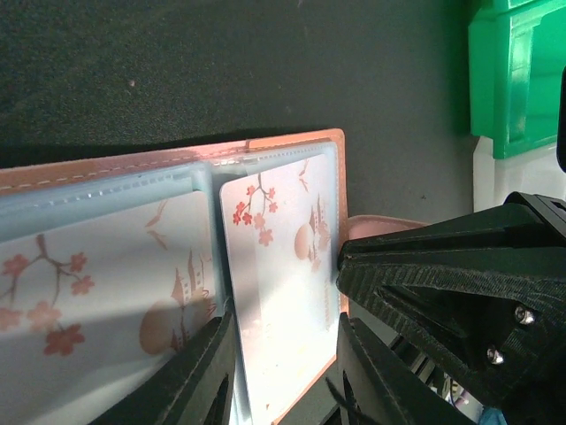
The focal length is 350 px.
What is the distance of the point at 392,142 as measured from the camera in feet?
0.625

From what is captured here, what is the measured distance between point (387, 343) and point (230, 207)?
0.180 m

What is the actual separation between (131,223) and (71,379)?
3.1 cm

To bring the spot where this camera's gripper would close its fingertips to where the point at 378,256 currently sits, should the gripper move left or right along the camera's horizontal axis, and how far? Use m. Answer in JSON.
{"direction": "right", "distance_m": 0.036}

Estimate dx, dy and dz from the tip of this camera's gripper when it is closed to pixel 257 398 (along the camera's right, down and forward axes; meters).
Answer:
(-0.009, 0.027, 0.017)

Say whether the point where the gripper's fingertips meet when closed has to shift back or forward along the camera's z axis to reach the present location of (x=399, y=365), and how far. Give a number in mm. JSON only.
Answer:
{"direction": "back", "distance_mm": 30}

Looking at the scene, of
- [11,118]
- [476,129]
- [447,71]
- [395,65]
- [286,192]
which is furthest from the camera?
[476,129]

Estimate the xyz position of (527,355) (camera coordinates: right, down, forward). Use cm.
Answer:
(8.3, 4.8, 11.7)

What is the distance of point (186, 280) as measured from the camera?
3.19 inches

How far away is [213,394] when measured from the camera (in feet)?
0.249

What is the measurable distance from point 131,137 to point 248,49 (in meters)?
0.047

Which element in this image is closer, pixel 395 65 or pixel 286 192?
pixel 286 192

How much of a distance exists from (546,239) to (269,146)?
0.367ft

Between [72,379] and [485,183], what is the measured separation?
371 mm

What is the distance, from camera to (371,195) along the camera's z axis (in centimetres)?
17.9

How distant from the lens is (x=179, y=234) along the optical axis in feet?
0.255

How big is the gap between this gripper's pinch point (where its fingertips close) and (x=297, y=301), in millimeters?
28

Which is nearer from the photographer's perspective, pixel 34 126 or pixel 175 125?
pixel 34 126

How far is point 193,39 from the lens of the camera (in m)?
0.089

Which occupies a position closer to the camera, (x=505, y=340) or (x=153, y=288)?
(x=153, y=288)

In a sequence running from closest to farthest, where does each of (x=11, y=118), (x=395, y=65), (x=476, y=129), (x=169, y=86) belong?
(x=11, y=118) < (x=169, y=86) < (x=395, y=65) < (x=476, y=129)

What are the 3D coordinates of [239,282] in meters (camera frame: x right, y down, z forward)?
(-0.013, 0.019, 0.100)

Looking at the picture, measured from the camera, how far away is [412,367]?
27.5 centimetres

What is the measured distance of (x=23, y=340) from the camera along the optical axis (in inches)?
2.23

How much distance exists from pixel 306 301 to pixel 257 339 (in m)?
0.026

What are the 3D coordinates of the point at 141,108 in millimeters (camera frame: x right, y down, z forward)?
(-34, -25, 81)

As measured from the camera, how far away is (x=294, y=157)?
0.114m
